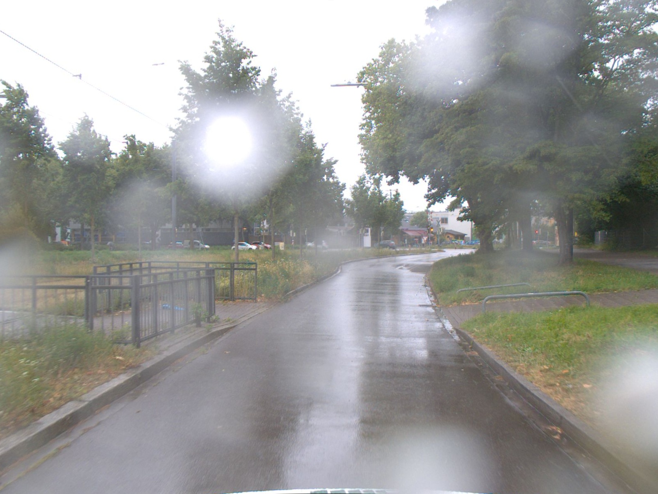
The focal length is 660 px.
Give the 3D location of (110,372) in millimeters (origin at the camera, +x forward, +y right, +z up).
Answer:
(7090, -2330, -1272)

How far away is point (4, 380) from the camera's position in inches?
220

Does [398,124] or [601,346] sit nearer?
[601,346]

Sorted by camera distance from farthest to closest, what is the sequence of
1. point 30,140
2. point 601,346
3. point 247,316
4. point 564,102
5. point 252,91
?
point 30,140 > point 564,102 > point 252,91 > point 247,316 > point 601,346

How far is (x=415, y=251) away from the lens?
7918cm

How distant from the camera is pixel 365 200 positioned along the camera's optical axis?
197ft

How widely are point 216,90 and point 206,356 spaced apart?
12.8 meters

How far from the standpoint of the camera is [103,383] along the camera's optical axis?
266 inches

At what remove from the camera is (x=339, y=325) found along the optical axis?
41.4ft

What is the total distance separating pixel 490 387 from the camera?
731 cm

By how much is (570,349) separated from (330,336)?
4019 millimetres

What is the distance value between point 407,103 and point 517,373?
33129mm

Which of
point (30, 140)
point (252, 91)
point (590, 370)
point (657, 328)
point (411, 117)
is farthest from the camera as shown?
point (411, 117)

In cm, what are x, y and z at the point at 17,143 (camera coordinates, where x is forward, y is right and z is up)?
(2614, -1230, 389)

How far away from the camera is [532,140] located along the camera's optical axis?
2327 cm

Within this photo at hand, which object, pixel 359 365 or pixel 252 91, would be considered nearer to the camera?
pixel 359 365

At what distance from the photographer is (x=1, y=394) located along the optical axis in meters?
5.35

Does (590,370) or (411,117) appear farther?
(411,117)

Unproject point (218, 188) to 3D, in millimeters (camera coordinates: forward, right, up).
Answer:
(20078, -3351, 1690)

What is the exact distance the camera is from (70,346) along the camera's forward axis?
23.4 ft

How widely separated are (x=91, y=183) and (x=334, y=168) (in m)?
11.9

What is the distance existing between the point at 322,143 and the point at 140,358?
88.0 feet

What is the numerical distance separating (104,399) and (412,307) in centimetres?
1086
